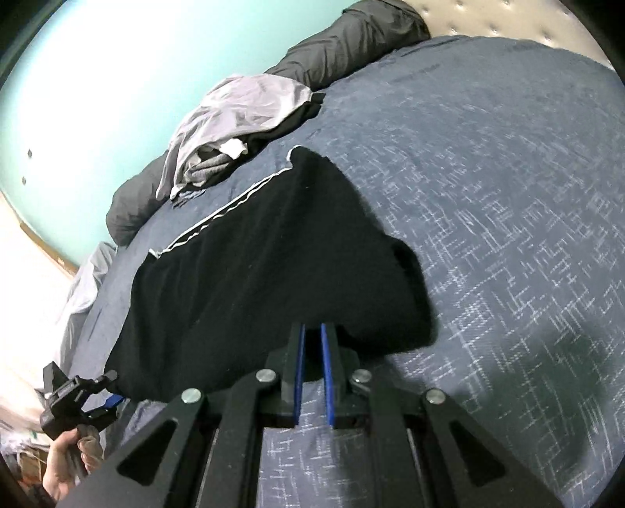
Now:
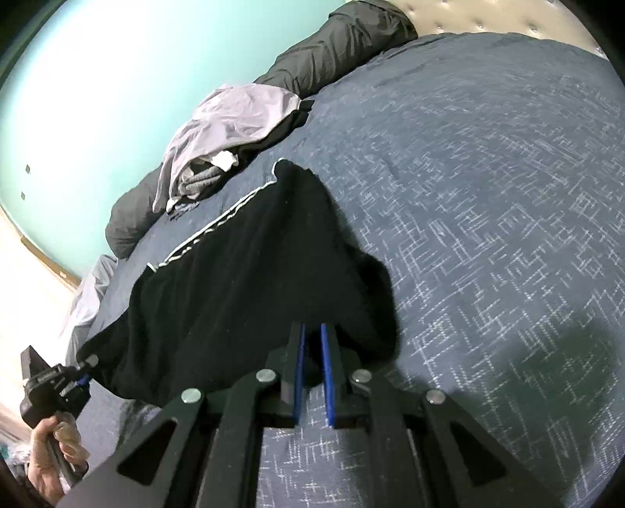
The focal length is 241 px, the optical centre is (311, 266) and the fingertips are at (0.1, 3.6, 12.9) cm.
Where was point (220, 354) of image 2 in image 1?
[236, 341]
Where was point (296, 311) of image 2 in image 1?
[317, 298]
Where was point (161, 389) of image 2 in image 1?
[165, 384]
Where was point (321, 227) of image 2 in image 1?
[344, 213]
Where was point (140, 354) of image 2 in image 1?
[143, 346]
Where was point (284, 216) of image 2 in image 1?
[304, 202]
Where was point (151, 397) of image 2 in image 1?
[157, 392]
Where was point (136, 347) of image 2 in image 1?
[138, 339]
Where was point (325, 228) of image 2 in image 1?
[349, 214]
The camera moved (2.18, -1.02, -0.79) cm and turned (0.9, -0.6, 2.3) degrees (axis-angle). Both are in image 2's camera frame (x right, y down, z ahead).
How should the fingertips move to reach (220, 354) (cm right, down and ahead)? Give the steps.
Match in image 1: (236, 341)
Lens distortion: too large to triangulate
Depth by eye ~ 16.8 cm
Right of the camera ~ -7.1 cm
Down from the camera ~ 6.8 cm
From the fingertips = (right, down, depth) - fingertips = (-7.1, 6.8, 16.8) - (0.1, 3.6, 12.9) = (-7.2, 3.2, 3.9) cm
Is that point where the fingertips would close? no
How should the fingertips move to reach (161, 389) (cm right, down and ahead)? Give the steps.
Match in image 1: (165, 384)
Lens distortion: too large to triangulate
Depth by eye ~ 19.4 cm
Right of the camera ~ -16.0 cm
Down from the camera ~ 13.1 cm
From the fingertips = (right, down, depth) - fingertips = (-16.0, 13.1, 19.4) - (0.1, 3.6, 12.9) = (-16.1, 9.5, 6.5) cm
Is that point where the fingertips would close? no
